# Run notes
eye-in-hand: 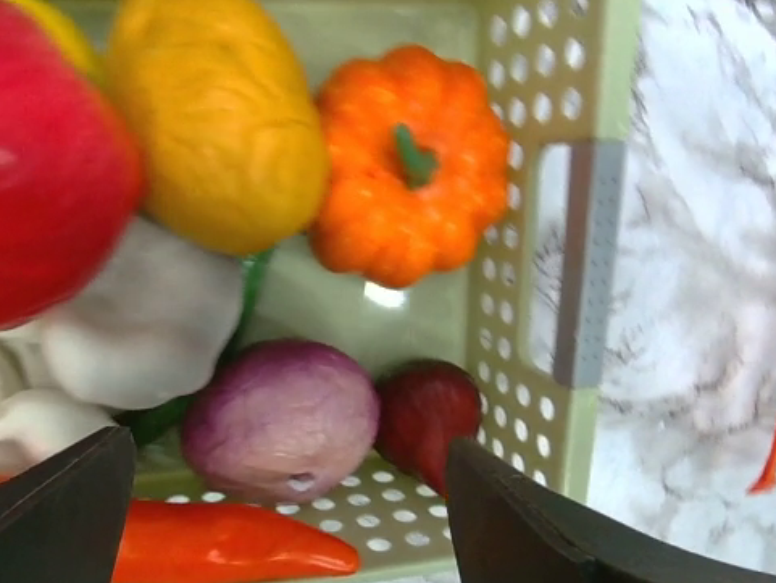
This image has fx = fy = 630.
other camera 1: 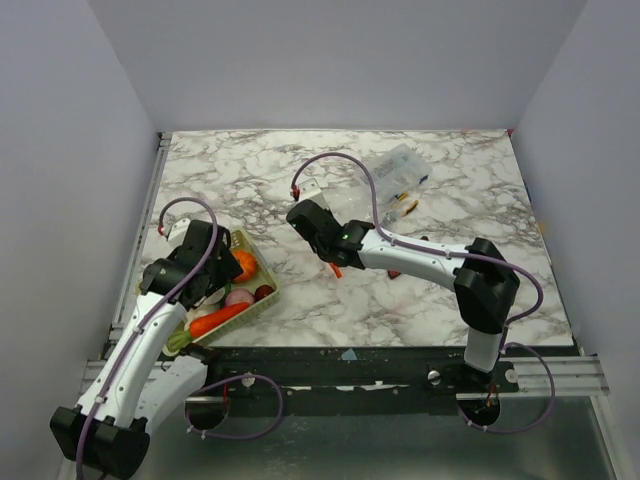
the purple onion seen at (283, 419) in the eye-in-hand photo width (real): 6.4 centimetres.
